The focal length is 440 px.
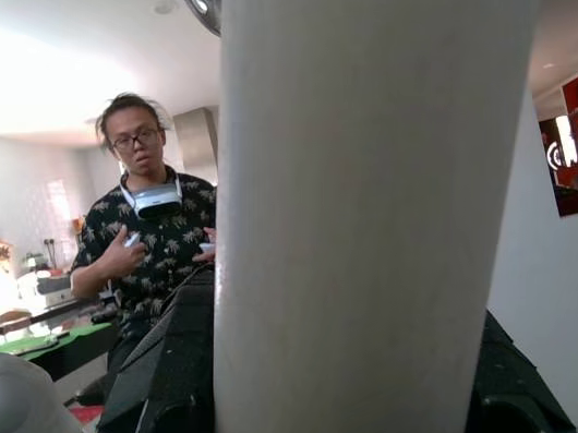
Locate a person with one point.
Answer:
(145,237)

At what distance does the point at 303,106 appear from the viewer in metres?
0.053

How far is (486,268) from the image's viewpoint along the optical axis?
5.8 cm

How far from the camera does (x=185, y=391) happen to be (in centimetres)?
5.8

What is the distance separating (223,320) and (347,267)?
18 millimetres

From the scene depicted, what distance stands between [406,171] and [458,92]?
0.011 m

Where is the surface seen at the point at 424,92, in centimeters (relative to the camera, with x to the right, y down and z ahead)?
(1.6, -1.4, 5.2)

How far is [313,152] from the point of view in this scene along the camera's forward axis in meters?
0.054

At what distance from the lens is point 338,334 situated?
53 millimetres

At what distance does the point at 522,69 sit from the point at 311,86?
0.089 ft

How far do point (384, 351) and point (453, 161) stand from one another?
24 millimetres

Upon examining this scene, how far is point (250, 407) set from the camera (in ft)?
0.182

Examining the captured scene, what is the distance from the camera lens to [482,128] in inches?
2.17

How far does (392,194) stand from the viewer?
2.11 inches

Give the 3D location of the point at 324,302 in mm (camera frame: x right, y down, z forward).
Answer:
(4, 10, 53)
